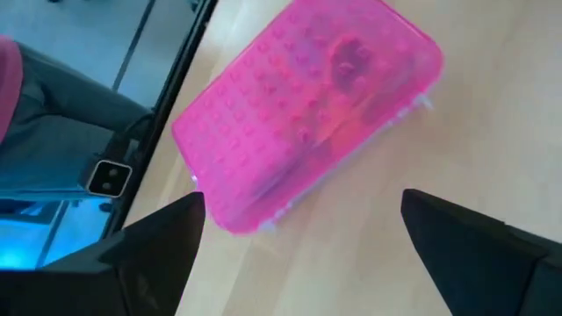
Which lies at the greater depth: the spot at pixel (368, 219) or the spot at pixel (165, 32)? Tell me briefly.

The spot at pixel (165, 32), I'd say.

Tell me the distance between the camera and the spot at pixel (157, 73). Measure in centimeters. Tell me briefly.

I'd estimate 163.9 centimeters.

How far from the spot at pixel (290, 240) is the spot at pixel (223, 278) (centimeters)? Tell me briefly.

Estimated: 8.2 centimeters.

What's the distance from my viewpoint to the spot at pixel (397, 212) (centimeters)? Tell me briefly.

Roughly 22.0 centimeters.

Do you think the spot at pixel (378, 269) or the spot at pixel (223, 278) is closer to the camera? Tell me briefly.

The spot at pixel (378, 269), I think.

how far is it the spot at pixel (165, 32) to the spot at pixel (397, 212)
Measure in centimeters. Tell me briefly.

186.5 centimeters

How much distance separates the camera from the spot at pixel (290, 240) (centimeters)? Tell me briefly.

It's 25.4 centimeters away.

What is the distance between the spot at pixel (368, 219) and the spot at pixel (157, 73), measured point to point (centimeters)? Tell me briefly.

It comes to 170.2 centimeters.

